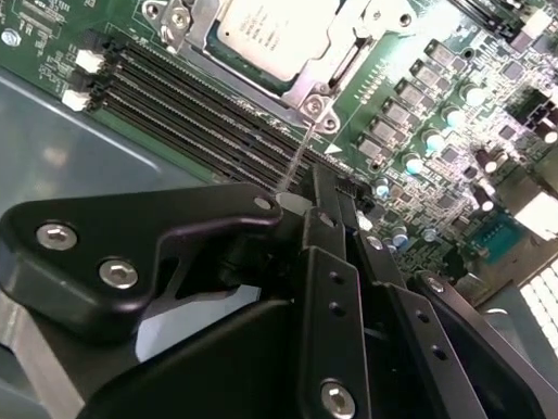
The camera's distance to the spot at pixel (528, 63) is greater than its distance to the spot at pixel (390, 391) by four inches.
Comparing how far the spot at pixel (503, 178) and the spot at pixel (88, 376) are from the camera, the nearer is the spot at pixel (88, 376).
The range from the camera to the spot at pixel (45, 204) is three inches.
